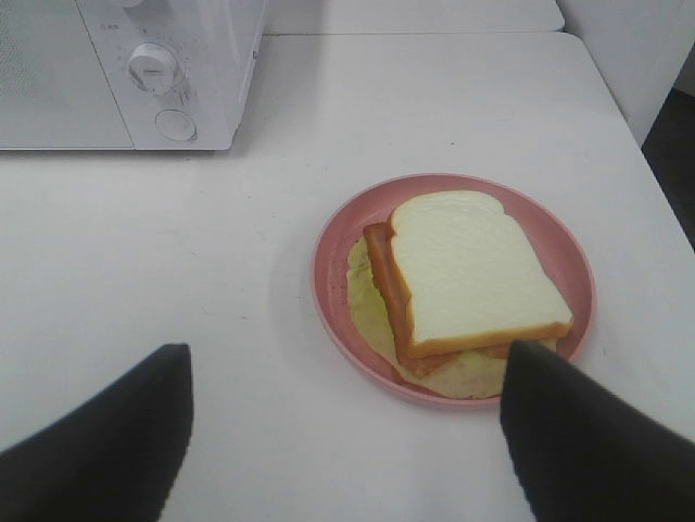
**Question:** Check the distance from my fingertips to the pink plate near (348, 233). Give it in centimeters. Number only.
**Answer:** 33.1

